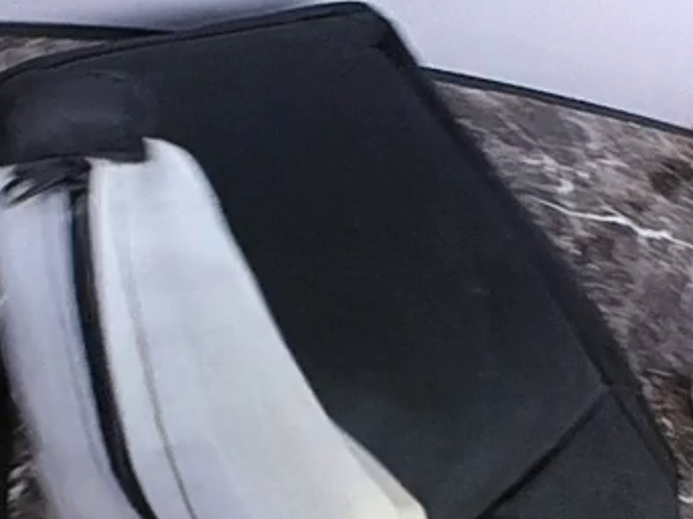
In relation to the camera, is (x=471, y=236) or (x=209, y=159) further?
(x=471, y=236)

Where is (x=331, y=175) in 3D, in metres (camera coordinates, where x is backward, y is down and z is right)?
(-0.356, -0.043, -0.008)

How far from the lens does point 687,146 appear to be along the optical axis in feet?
2.542

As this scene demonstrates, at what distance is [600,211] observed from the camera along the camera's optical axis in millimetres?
603

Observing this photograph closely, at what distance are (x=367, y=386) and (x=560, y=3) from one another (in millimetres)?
432

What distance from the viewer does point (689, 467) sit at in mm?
494

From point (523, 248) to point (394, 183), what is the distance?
95mm

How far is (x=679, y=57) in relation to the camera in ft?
2.278

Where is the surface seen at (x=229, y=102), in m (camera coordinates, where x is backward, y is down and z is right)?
(-0.346, -0.080, -0.059)

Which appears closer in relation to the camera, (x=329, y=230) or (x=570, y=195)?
(x=329, y=230)

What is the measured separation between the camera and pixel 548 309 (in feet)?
1.302

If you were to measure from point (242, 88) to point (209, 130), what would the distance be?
0.037 m

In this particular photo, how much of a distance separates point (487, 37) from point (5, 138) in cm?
44.9

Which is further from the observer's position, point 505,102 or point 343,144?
point 505,102

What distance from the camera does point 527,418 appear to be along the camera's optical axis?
34.2cm

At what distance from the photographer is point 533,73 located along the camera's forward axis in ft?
2.163

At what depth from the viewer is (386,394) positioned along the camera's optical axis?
308 millimetres

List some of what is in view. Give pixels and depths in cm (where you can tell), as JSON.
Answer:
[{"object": "bag", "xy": [483, 357], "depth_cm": 34.5}, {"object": "pouch", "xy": [189, 499]}]
